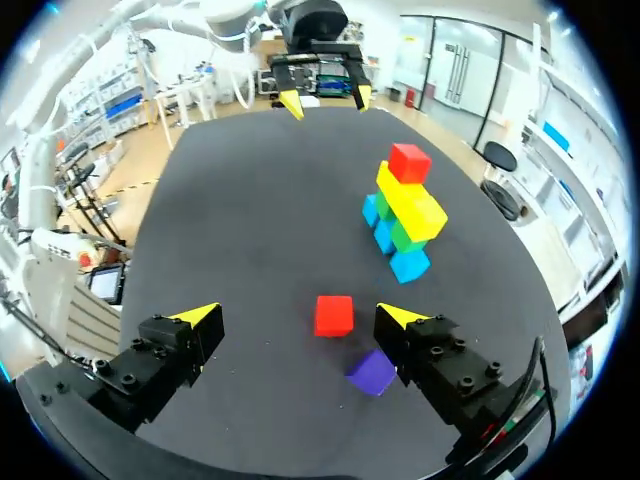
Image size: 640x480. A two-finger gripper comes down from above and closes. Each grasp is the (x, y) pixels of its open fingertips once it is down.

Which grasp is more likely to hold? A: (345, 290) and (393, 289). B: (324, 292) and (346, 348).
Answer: B

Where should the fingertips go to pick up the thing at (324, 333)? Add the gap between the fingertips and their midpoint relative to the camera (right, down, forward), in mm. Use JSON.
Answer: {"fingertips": [[302, 320], [358, 320]], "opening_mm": 52, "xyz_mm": [22, 81, 180]}

